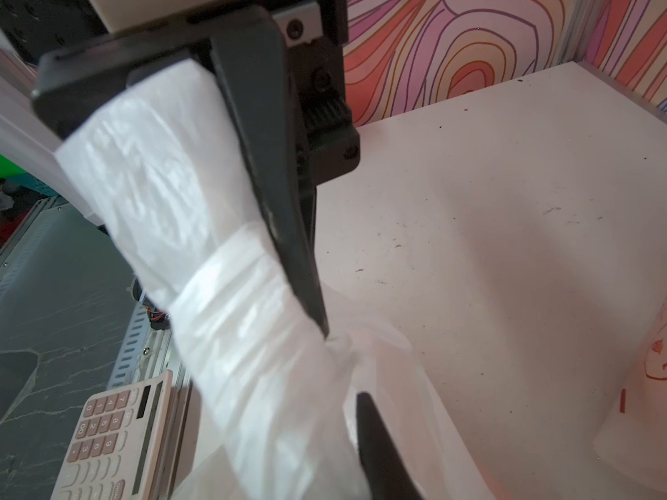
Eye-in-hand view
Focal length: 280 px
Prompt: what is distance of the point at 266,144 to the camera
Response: It's roughly 0.068 metres from the lens.

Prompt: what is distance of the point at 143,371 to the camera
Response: It's roughly 0.390 metres from the lens.

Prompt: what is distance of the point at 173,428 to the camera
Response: It's roughly 0.325 metres from the lens.

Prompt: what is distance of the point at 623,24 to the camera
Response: It's roughly 0.466 metres from the lens.

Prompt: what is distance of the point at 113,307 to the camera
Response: It's roughly 0.474 metres from the lens.

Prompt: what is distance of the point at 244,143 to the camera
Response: It's roughly 0.068 metres from the lens.

